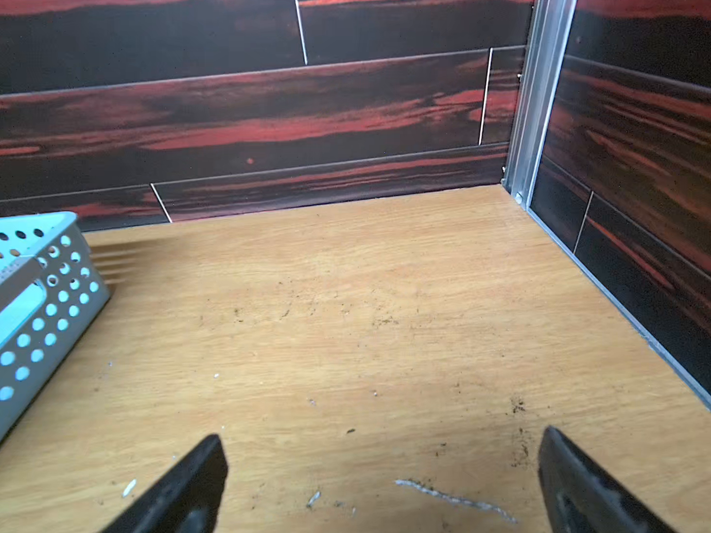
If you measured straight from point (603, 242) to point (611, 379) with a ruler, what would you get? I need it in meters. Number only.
0.204

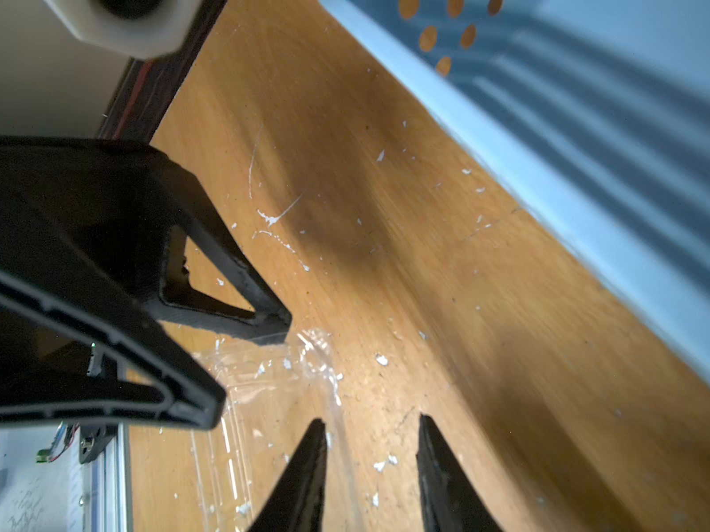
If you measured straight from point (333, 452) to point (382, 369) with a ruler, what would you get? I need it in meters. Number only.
0.050

